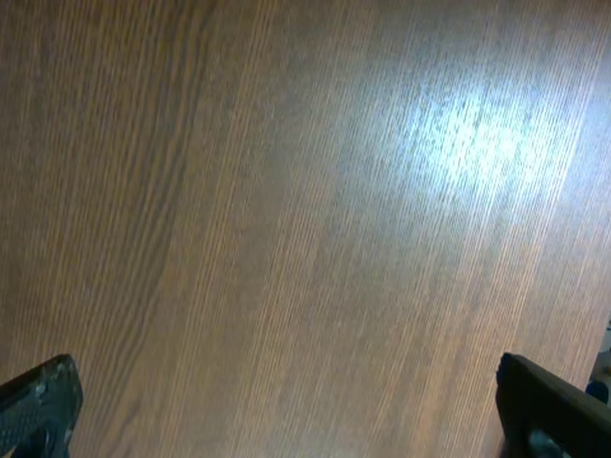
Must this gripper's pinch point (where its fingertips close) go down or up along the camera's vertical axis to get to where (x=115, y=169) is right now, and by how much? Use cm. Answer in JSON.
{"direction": "up", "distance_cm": 7.2}

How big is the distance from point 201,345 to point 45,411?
21.2 centimetres

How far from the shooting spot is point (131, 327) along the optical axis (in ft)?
0.885

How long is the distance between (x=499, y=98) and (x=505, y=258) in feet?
0.406

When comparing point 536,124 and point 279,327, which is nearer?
point 279,327

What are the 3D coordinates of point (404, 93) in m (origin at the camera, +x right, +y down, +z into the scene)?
(0.068, -0.095, 0.293)

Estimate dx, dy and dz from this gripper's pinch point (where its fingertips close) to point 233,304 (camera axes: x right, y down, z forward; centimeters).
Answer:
(-4.4, 1.8, 19.1)

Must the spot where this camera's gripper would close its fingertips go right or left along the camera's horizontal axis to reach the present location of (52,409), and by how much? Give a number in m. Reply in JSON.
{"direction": "left", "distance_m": 0.045}

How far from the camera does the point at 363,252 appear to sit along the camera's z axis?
1.000ft

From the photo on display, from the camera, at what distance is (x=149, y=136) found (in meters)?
0.254

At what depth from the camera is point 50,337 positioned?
0.843ft

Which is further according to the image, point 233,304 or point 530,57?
point 530,57

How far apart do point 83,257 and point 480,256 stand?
288 millimetres

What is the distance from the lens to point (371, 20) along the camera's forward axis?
0.913ft

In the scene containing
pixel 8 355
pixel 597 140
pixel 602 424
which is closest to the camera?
pixel 602 424

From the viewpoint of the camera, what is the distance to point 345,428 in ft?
1.069

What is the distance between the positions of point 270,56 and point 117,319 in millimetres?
200

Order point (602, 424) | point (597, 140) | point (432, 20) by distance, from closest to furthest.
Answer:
point (602, 424), point (432, 20), point (597, 140)

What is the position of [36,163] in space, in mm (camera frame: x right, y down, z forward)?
(-163, -40, 239)

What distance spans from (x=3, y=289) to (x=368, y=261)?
243mm

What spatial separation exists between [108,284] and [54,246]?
1.61 inches

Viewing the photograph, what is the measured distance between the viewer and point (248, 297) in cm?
28.8

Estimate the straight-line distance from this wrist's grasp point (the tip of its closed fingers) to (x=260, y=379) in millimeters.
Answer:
221

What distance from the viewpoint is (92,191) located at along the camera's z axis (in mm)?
250

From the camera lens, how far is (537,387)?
0.271ft

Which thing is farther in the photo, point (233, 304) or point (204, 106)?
point (233, 304)

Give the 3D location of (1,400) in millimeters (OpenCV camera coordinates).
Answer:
(-53, 30, 68)
